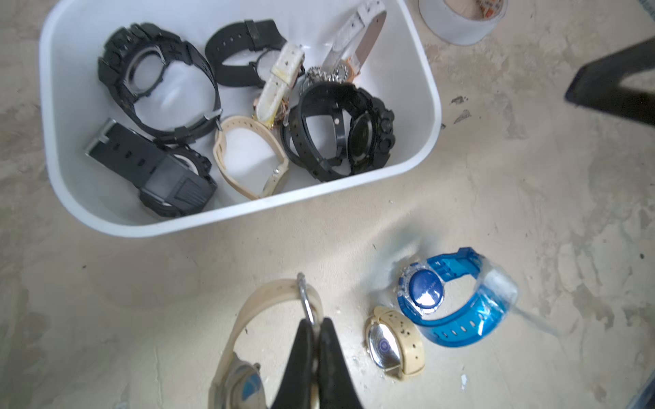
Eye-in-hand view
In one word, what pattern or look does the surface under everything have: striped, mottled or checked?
Mottled
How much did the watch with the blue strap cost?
Can't tell from the photo
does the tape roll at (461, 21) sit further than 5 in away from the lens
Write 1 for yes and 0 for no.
1
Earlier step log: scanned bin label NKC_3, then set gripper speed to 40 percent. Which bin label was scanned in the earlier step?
NKC_3
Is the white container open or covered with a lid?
Open, no lid
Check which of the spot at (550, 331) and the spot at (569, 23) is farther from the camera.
spot at (569, 23)
